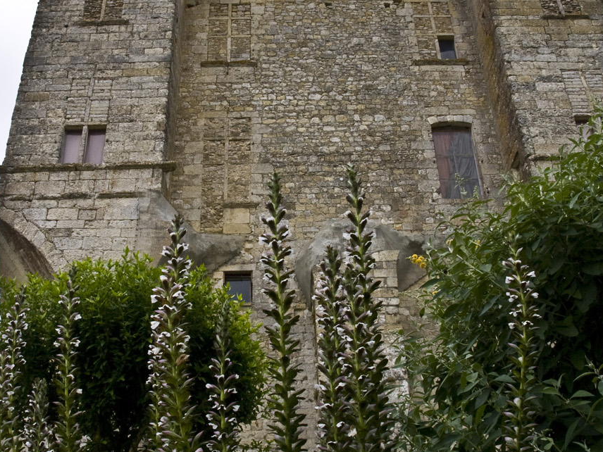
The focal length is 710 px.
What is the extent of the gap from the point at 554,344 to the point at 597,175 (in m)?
0.92

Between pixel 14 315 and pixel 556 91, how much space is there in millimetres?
10996

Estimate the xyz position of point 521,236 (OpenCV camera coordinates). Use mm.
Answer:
(1154, 53, 3770)

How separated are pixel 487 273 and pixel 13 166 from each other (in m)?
9.02

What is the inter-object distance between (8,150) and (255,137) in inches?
160

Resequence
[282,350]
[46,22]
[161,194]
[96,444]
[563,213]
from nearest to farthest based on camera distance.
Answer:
[282,350] < [563,213] < [96,444] < [161,194] < [46,22]

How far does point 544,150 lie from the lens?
1130 cm

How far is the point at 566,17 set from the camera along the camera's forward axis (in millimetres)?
12897

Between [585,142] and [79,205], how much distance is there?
26.5ft

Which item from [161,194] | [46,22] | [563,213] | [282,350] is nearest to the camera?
[282,350]

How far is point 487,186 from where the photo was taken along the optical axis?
1217 centimetres

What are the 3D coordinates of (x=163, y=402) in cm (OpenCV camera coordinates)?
(-45, 58, 233)

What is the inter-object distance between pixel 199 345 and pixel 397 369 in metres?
3.35

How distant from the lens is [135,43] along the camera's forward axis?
40.4 ft

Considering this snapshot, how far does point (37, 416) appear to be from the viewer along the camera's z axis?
2.64 metres

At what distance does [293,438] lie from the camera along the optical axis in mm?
2096

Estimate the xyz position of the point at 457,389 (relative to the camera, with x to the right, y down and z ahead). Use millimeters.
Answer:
(868, 912, 4003)

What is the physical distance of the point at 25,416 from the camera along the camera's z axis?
557 cm

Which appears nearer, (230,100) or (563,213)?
(563,213)

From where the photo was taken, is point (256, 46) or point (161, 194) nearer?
point (161, 194)

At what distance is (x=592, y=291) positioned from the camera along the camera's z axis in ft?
11.4

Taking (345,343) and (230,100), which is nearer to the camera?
(345,343)

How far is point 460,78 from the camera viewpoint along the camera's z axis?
13402 mm
